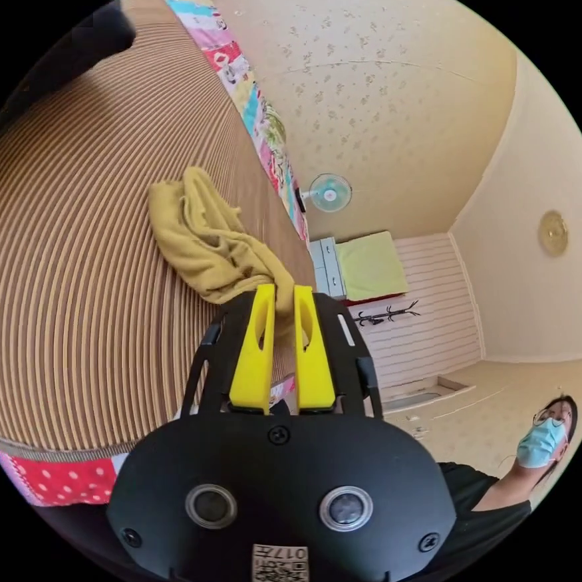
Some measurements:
Q1. Can you tell if the spot at [390, 265] is more than 1.1 m away from the camera? (Y/N)
A1. Y

Q2. Range to the spot at [352, 243]? Round it.
A2. 2.5 m

Q3. Which is nearer to us in this shot, the spot at [149, 197] or the spot at [430, 145]?
A3. The spot at [149, 197]

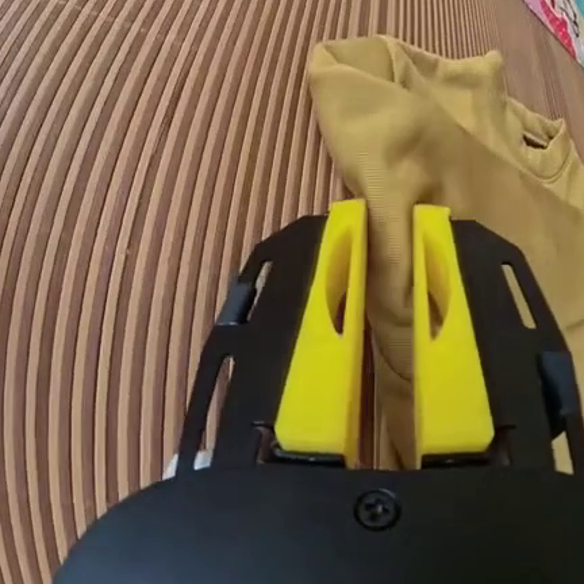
Q4. Can you tell if the spot at [503, 4] is more than 0.6 m away from the camera? (Y/N)
A4. N

Q5. Which is nearer to us in this shot, the spot at [333, 166] or the spot at [114, 283]?
A5. The spot at [114, 283]

